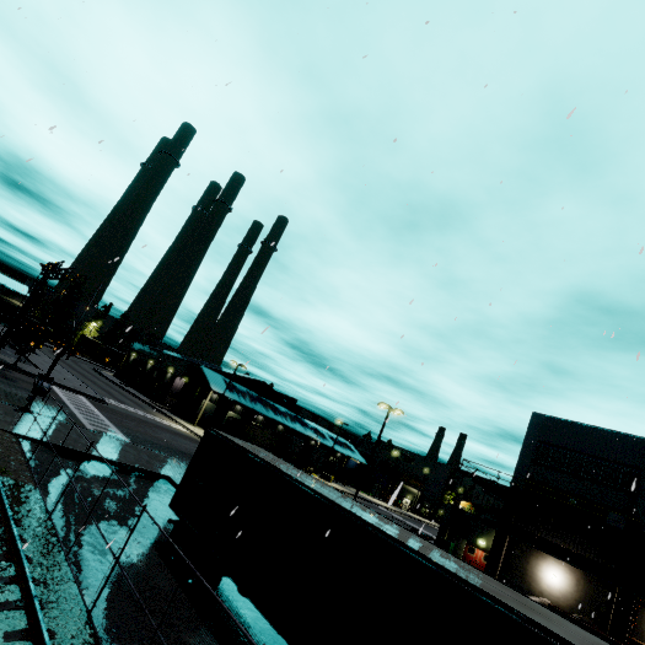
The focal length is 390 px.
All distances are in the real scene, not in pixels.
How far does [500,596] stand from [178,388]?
60218 millimetres

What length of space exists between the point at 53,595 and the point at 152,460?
607 inches

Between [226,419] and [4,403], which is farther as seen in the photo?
[226,419]

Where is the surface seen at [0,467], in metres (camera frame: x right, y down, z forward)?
(-9.67, 4.39, 11.29)

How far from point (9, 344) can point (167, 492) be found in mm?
47309

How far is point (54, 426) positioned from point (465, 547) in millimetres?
39228

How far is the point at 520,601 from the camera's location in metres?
6.92

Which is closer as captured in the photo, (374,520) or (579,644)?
(579,644)

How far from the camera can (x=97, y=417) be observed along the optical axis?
2811cm

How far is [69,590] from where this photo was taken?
7423mm

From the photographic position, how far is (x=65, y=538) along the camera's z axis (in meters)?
9.42

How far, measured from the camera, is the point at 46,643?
5.53 metres

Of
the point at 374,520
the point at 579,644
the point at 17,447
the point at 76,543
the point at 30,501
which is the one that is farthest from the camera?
the point at 17,447

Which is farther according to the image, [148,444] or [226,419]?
[226,419]

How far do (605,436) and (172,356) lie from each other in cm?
5810

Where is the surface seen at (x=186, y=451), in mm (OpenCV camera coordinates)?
(-11123, 10603, 31113)

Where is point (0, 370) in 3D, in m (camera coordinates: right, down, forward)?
(-24.19, 3.71, 28.60)

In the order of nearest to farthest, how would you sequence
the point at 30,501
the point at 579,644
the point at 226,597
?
1. the point at 579,644
2. the point at 30,501
3. the point at 226,597

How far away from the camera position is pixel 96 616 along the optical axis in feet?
23.6

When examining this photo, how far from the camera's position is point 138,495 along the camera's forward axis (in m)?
16.1

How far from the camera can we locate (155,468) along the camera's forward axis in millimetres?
19846

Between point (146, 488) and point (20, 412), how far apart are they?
7.45m

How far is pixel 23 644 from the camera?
5602mm
